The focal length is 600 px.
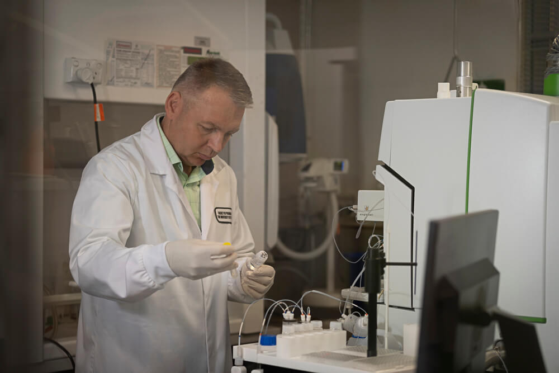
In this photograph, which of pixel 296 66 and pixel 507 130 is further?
pixel 296 66

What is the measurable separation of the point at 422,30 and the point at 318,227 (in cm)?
137

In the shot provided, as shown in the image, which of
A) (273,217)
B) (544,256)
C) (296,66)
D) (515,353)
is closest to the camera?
(515,353)

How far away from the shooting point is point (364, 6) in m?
3.90

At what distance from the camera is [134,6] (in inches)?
96.0

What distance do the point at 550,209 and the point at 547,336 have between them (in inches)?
10.9

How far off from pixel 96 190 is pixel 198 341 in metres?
0.54

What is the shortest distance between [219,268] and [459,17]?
2.60m

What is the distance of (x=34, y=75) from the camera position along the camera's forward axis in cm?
121

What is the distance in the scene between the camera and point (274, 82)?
3.37 meters

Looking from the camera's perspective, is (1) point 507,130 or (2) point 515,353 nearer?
(2) point 515,353

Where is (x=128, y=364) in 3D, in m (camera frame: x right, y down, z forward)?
(-0.42, 0.49, 1.66)

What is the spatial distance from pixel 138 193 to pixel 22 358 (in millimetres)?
599

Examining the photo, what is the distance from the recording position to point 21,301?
1.21 m

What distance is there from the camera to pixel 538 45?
3207 millimetres

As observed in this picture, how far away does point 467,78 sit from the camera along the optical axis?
4.85 ft

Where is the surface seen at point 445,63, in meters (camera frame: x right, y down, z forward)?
(0.97, -0.72, 3.49)

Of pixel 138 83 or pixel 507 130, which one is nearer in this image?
pixel 507 130

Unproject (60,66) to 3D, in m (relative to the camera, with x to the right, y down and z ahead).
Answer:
(-0.83, -0.46, 2.27)

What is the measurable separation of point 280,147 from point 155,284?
214 cm

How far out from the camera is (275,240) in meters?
2.93

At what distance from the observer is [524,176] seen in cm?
132

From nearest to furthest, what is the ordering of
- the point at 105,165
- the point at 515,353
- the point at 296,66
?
the point at 515,353, the point at 105,165, the point at 296,66
